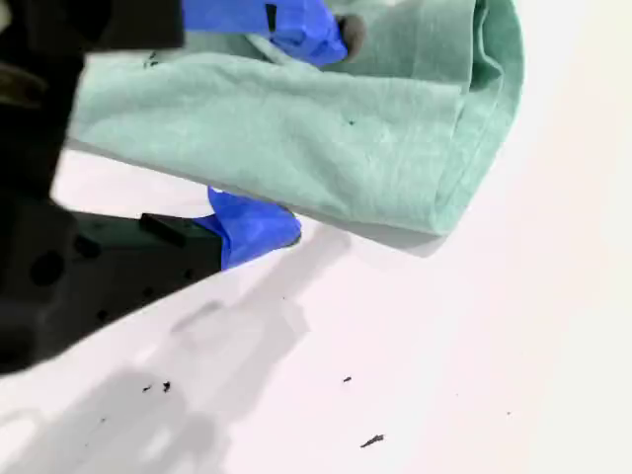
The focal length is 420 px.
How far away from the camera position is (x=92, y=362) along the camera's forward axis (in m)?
0.167

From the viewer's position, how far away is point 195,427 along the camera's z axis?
0.500 feet

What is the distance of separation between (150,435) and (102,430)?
0.71 inches

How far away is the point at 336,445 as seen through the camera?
0.146 meters

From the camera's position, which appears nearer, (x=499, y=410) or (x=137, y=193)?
(x=499, y=410)

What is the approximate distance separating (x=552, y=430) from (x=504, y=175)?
11.1cm

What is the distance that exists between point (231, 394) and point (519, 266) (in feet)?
0.403

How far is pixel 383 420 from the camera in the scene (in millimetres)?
148

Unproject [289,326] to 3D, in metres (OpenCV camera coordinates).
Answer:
(-0.019, 0.042, 0.167)

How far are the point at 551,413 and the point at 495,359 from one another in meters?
0.024

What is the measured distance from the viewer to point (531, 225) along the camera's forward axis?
0.588 ft

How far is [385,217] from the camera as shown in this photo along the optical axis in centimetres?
17.2

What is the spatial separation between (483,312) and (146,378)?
130 mm

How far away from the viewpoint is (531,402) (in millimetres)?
147

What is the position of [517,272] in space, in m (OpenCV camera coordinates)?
(0.071, 0.019, 0.170)

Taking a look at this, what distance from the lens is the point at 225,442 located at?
0.490 ft

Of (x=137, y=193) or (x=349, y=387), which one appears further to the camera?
(x=137, y=193)

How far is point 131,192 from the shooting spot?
20.4 cm

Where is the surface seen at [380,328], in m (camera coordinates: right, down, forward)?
(0.016, 0.042, 0.163)

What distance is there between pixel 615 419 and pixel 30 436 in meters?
0.201
